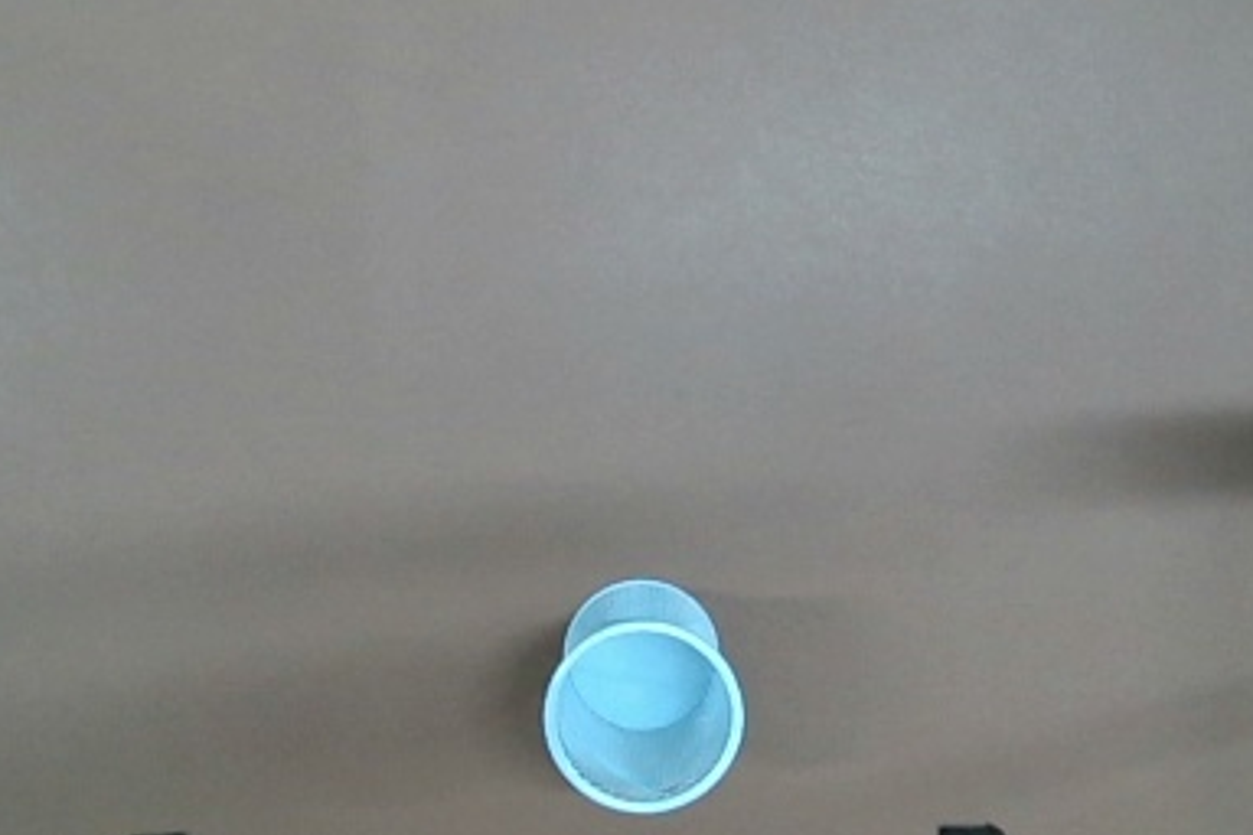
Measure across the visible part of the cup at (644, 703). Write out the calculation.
Real size ~ 11.7 cm
Opposite edges: (644, 582), (644, 810)
Apparent size = 810 - 582 = 228 px
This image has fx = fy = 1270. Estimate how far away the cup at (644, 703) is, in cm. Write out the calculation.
Distance from the camera = focal length * real size / apparent size = 1270 * 11.7 / 228 = 65.2 cm
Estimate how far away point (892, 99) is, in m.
0.65
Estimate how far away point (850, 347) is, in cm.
65.8
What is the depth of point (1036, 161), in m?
0.65
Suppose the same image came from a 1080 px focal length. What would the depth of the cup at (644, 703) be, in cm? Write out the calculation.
Distance from the camera = focal length * real size / apparent size = 1080 * 11.7 / 228 = 55.4 cm
